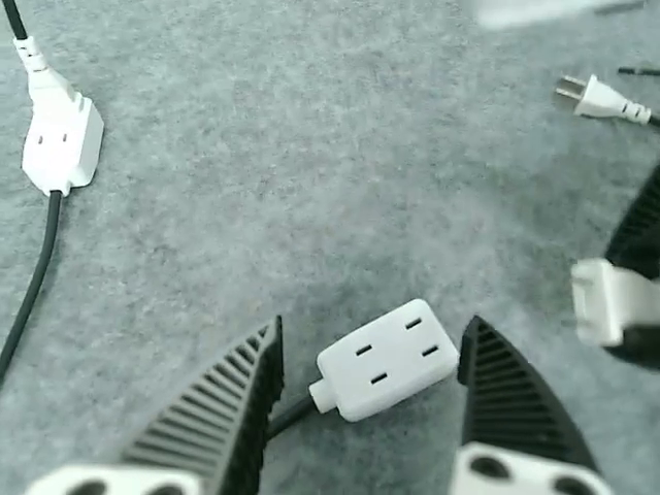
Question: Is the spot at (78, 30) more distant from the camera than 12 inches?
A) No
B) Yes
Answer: A)

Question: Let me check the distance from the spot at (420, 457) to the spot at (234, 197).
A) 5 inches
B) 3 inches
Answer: A)

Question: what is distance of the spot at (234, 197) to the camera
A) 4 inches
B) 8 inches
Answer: B)

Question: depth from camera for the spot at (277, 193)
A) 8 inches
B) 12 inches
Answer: A)

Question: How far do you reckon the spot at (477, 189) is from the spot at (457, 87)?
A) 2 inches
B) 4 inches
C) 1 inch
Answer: A)

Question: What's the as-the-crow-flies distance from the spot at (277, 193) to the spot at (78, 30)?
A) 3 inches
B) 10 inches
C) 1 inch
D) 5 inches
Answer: D)

